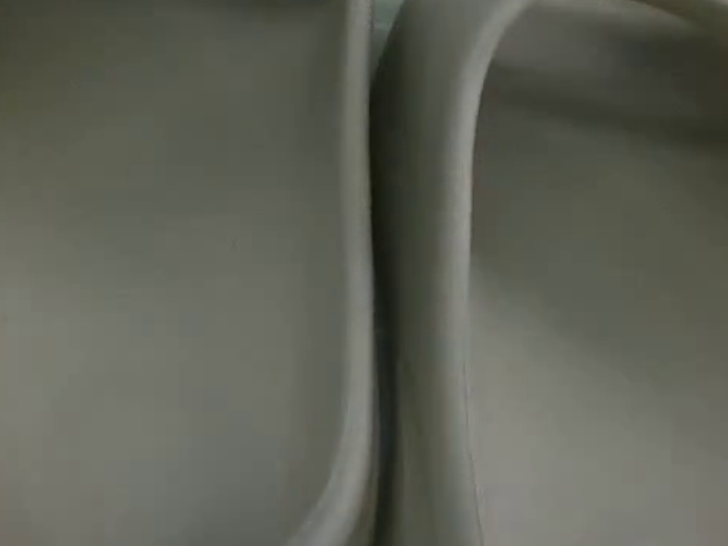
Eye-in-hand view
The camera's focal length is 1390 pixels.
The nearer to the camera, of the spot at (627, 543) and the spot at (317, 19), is the spot at (627, 543).
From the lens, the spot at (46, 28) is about 30.6cm away.
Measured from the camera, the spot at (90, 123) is 29.8cm away.
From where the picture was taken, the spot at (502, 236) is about 29.2cm away.
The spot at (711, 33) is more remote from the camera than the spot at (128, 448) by 4.0cm.
